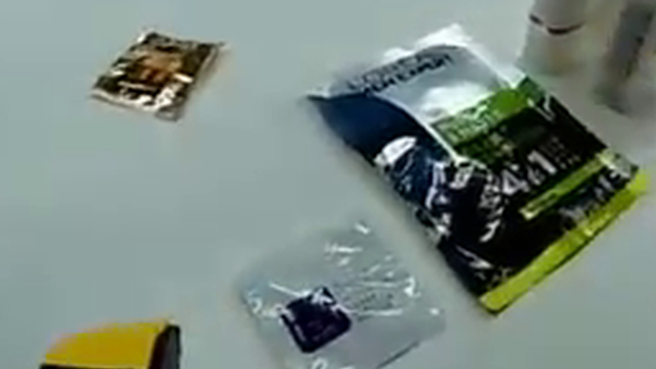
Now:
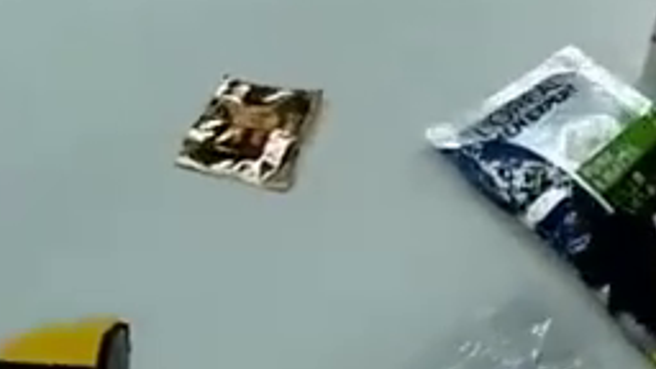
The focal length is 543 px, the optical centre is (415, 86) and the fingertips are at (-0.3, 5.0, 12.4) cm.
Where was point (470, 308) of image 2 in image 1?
[306, 231]
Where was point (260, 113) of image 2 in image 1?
[168, 57]
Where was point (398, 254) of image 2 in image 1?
[255, 180]
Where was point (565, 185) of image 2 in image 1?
[416, 135]
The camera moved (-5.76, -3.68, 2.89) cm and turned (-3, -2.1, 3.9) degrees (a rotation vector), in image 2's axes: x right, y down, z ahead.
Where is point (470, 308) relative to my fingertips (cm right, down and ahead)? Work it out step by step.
In image 1: (306, 231)
Lens distortion: significant, but it mostly cancels in the depth
Without the rotation = (306, 231) rotated by (3, 2.1, -3.9) degrees = (337, 206)
Shift in x = 337 - 470 = -133 px
Pixels from centre = 337 - 415 = -78 px
Depth = (focal length × move right - pixels from centre × move ahead) / shift = (543 × (-5.76) - (-78) × 2.89) / (-133) = (-3127.68 - (-225.42)) / (-133) = -2902.26 / (-133) = 21.8 cm
Right of the camera ≈ 2.3 cm
Down from the camera ≈ 9.5 cm
Offset = (right, down, depth) - fingertips = (2.3, 9.5, 21.8) - (-0.3, 5.0, 12.4) = (2.6, 4.5, 9.4) cm
If I closed now, would that point be between the fingertips? no
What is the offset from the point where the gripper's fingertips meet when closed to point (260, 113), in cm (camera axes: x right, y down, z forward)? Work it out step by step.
In image 1: (168, 57)
Lens distortion: too large to triangulate
Estimated depth ≈ 28.2 cm
Right of the camera ≈ -8.3 cm
Down from the camera ≈ 1.5 cm
Offset = (right, down, depth) - fingertips = (-8.3, 1.5, 28.2) - (-0.3, 5.0, 12.4) = (-8.0, -3.5, 15.8) cm
If I closed now, would that point be between the fingertips? no
